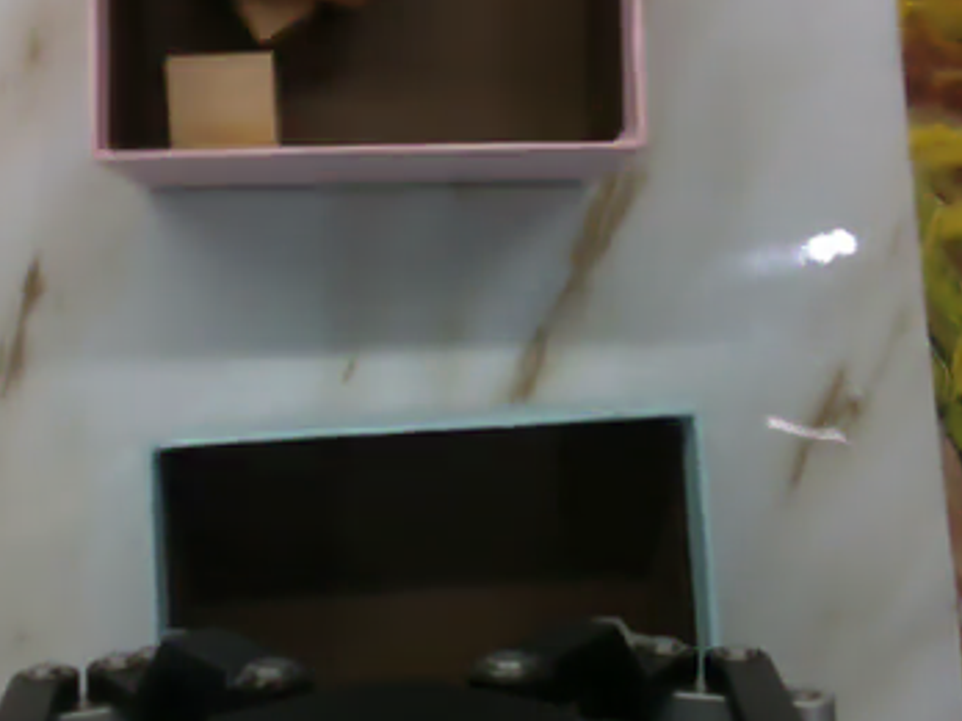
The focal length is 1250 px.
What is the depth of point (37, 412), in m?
0.385
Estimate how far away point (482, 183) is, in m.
0.394
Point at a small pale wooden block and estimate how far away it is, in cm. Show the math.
Pixel: (222, 84)
Edge pixels: (170, 100), (275, 100)
Apparent size = 275 - 170 = 105 px
Actual size: about 3.0 cm
Distance = focal length * actual size / apparent size = 1250 * 3.0 / 105 = 35.7 cm
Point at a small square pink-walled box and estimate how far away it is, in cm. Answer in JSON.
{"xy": [463, 84], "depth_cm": 39.3}
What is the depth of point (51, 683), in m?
0.143
